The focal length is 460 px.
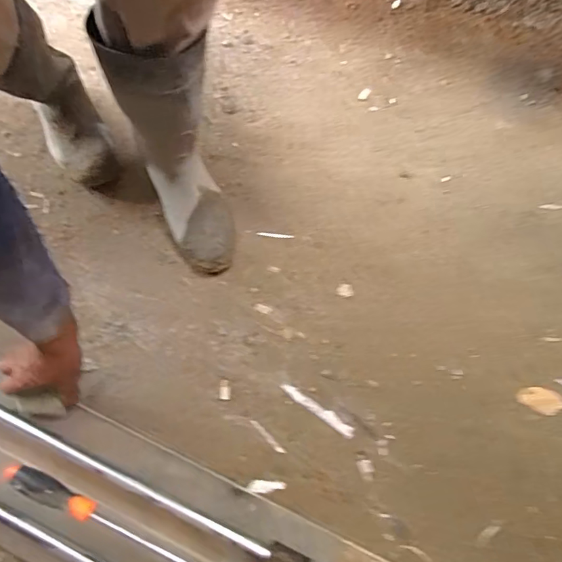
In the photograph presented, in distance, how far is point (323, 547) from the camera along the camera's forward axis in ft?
2.049

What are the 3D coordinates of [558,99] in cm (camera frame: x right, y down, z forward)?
(54.9, -35.9, 91.9)

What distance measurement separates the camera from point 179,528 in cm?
60.5

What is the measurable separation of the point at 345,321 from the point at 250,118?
448 millimetres

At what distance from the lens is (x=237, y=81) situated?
0.935 metres

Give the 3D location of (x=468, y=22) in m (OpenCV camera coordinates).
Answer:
(0.390, -0.539, 0.971)

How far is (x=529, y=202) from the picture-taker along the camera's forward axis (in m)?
0.839

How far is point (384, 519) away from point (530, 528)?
208 mm

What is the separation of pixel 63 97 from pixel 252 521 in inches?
29.56

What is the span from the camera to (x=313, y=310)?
0.759m

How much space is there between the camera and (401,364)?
725 mm

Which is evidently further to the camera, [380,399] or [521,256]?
[521,256]

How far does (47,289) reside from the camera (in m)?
0.510

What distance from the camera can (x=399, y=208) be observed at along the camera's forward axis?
822 mm

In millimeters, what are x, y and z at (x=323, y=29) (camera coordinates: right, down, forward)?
(88, -523, 970)

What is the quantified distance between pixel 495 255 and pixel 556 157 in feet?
0.868

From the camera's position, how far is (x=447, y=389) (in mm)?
714

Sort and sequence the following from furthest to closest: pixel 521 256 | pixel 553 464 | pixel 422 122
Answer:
pixel 422 122, pixel 521 256, pixel 553 464

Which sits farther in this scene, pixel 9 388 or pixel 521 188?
pixel 521 188

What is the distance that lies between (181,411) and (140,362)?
104 mm

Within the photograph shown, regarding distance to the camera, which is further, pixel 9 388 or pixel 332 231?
pixel 332 231

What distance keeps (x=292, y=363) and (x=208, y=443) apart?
175mm

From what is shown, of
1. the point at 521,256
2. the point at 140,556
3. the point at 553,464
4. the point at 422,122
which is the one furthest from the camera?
the point at 422,122
